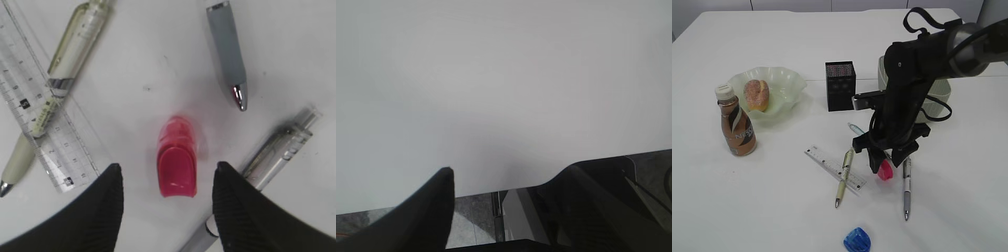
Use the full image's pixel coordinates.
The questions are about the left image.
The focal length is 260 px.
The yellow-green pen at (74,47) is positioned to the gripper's left.
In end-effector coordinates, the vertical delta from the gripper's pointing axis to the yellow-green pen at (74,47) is 2 in up.
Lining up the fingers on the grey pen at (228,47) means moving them 1 in to the right and 2 in up.
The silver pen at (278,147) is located 3 in from the end effector's fingertips.
